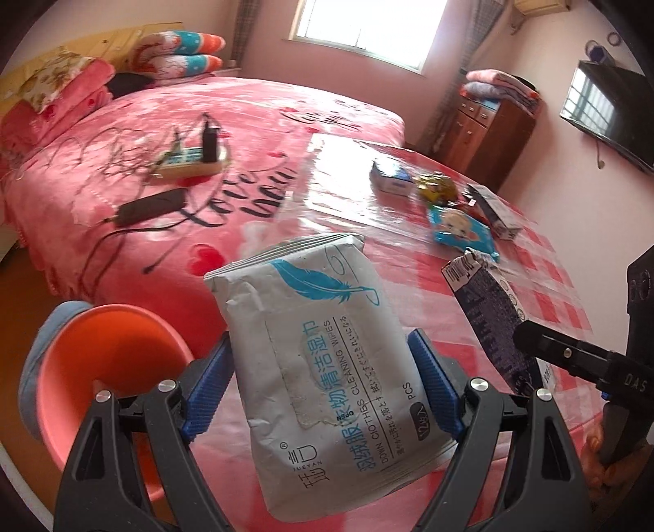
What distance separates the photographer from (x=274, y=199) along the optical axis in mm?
433

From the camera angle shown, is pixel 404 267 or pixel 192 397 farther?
pixel 404 267

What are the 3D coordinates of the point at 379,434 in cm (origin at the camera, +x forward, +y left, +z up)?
(7.7, -2.1, -6.2)

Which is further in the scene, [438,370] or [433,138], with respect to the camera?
[433,138]

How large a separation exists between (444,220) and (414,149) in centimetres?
255.4

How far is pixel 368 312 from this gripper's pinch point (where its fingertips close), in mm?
34

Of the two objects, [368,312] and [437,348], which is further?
[437,348]

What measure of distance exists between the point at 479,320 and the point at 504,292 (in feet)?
0.09

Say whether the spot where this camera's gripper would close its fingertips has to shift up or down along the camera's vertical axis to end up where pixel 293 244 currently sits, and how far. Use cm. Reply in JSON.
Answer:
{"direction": "up", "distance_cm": 4.7}

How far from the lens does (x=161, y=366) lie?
0.719 ft

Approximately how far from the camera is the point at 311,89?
143.5cm

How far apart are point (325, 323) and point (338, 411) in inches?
1.46

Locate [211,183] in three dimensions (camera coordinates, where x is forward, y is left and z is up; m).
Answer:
(0.443, 0.222, 0.165)

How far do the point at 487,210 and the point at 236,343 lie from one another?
0.45m

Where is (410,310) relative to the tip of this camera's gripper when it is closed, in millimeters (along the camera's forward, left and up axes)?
(80, -78, -4)

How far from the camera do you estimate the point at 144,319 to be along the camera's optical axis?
21.6cm

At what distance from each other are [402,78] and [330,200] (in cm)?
256.0

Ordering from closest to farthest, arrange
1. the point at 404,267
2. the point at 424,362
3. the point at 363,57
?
the point at 424,362 → the point at 404,267 → the point at 363,57

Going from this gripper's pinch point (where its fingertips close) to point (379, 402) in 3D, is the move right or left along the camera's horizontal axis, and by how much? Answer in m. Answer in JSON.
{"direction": "right", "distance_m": 0.022}

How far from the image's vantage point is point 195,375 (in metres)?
0.08

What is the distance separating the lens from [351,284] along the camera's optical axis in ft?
0.38

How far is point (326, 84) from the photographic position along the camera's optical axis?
213.2cm

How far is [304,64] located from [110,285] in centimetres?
278.7

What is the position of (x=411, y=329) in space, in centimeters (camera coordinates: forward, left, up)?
(19.7, -7.4, -5.2)

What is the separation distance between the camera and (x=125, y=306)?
0.21m

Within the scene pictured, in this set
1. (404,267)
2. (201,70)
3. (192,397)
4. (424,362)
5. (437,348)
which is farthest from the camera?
(201,70)

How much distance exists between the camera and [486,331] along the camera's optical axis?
14.0 cm
